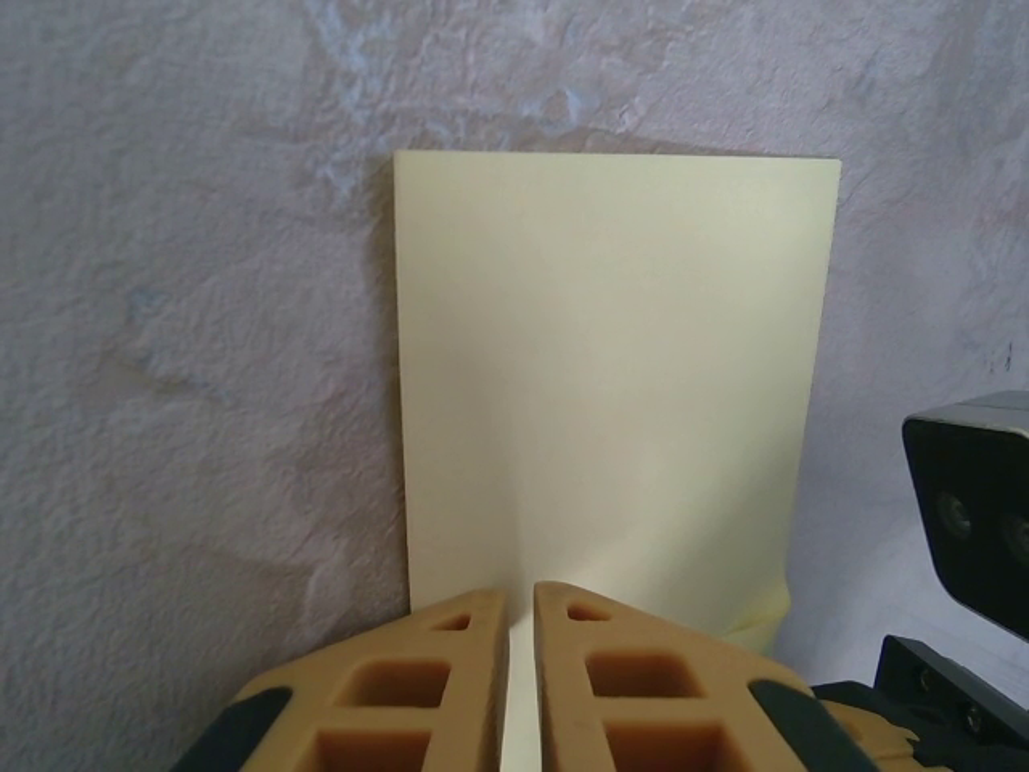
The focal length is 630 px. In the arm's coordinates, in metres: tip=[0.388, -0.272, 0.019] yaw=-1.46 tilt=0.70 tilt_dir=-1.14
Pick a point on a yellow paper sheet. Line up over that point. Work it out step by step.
Yellow paper sheet: at (613, 312)
Going straight down, the gripper lands at: (511, 609)
Gap right in the image ≈ 0.018 m
Gap up in the image ≈ 0.044 m
Image right, in the arm's axes = (cos(yaw), sin(yaw)) = (cos(-1.46), sin(-1.46)) = (0.111, -0.994)
Image up, in the arm's axes = (-sin(yaw), cos(yaw)) = (0.994, 0.111)
Move = gap right * image right + gap up * image up = 0.018 * (0.111, -0.994) + 0.044 * (0.994, 0.111) = (0.046, -0.013) m
New position = tip + move = (0.388, -0.272) + (0.046, -0.013) = (0.434, -0.285) m
Length of the move = sqrt(0.046^2 + (-0.013)^2) = 0.048 m
Already lined up (within 0.02 m)? 0.048 >= 0.02, so no
